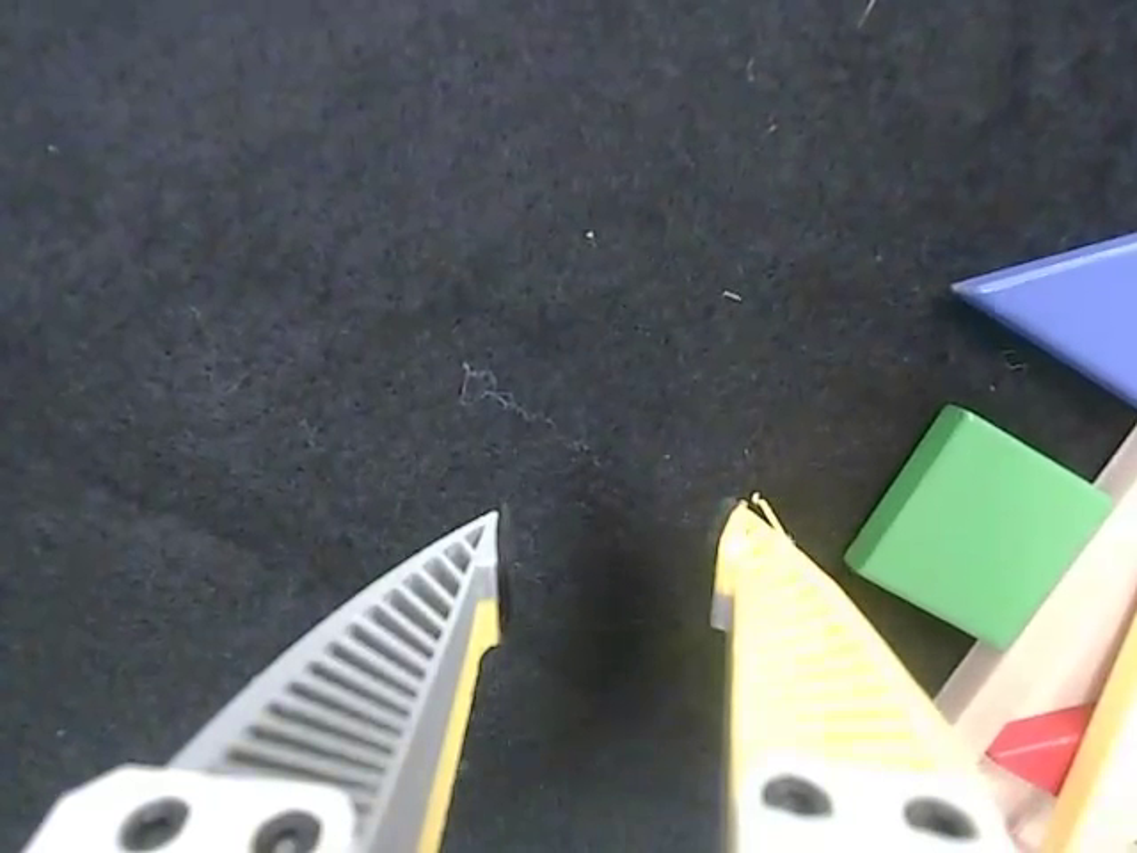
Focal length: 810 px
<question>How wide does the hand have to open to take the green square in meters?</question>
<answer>around 0.034 metres</answer>
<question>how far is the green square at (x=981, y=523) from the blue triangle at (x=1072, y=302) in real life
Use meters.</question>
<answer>around 0.042 metres</answer>
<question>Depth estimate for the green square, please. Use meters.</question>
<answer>around 0.148 metres</answer>
